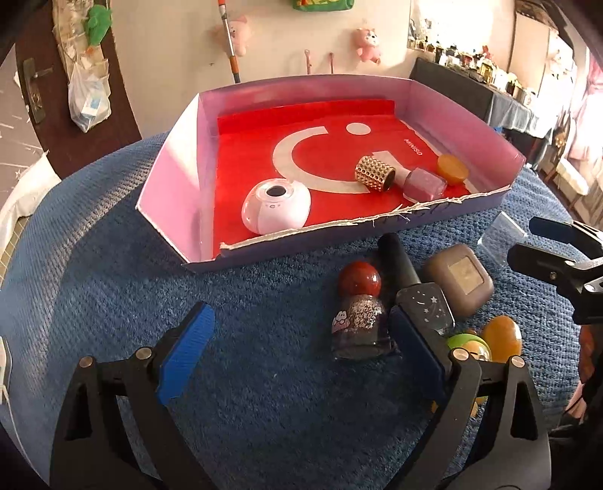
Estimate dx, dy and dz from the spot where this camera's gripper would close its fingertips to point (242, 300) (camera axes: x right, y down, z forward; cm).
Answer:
(-3.5, 0.3, 0.8)

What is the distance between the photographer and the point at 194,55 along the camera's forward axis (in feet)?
2.778

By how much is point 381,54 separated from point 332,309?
1.579 m

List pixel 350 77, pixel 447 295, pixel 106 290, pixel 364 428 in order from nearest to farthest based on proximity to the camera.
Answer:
pixel 364 428 < pixel 447 295 < pixel 106 290 < pixel 350 77

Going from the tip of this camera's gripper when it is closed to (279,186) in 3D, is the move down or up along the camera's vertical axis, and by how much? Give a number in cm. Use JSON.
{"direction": "up", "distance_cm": 7.3}

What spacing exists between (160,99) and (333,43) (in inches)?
40.69

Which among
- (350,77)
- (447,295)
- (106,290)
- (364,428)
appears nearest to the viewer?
(364,428)

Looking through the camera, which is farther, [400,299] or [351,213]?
[351,213]

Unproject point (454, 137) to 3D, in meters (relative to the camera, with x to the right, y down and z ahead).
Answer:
(0.200, -0.133, 0.231)

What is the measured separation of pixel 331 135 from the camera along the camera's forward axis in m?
0.263

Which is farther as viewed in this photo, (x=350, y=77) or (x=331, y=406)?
(x=350, y=77)

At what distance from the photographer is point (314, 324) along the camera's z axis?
12.8cm

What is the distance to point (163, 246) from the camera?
0.166 m

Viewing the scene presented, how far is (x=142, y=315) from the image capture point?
0.424ft

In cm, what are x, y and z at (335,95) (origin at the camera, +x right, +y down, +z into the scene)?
(4.9, -19.6, 26.9)

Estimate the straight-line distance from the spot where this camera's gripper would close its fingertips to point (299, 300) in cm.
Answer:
0.7

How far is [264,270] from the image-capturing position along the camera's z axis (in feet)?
0.496

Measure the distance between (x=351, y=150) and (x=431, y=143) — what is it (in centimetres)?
13.0

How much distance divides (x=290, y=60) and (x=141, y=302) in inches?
53.35

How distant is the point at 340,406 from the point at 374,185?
0.168 m

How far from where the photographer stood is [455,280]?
0.120 metres

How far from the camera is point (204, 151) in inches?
8.89

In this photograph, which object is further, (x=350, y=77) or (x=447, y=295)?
(x=350, y=77)

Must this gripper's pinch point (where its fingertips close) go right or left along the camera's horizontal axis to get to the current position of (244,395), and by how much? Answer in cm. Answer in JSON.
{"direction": "left", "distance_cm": 2.9}

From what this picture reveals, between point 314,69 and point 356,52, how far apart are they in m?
0.287

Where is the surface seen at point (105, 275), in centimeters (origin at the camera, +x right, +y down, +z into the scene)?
(-16.8, 3.0, 14.8)

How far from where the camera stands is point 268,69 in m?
1.020
